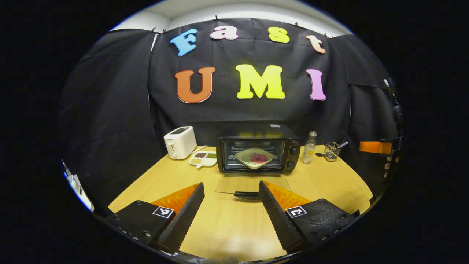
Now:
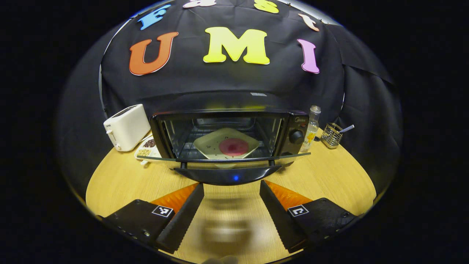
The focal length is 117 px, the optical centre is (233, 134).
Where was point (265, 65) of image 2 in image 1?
[282, 99]
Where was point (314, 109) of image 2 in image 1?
[312, 133]
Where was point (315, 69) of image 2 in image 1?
[322, 96]
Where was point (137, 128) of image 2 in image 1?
[189, 144]
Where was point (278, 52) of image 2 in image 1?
[291, 85]
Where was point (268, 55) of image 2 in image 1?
[284, 90]
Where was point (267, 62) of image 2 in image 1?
[283, 96]
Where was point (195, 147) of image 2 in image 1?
[234, 158]
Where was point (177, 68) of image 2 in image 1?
[218, 101]
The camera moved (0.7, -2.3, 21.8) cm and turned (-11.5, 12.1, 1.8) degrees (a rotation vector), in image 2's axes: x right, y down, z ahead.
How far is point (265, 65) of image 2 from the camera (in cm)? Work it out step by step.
In image 1: (282, 99)
Lens distortion: too large to triangulate
Depth by eye ≈ 49.3 cm
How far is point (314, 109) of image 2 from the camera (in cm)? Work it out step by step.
In image 1: (312, 133)
Lens distortion: too large to triangulate
Depth by eye ≈ 29.5 cm
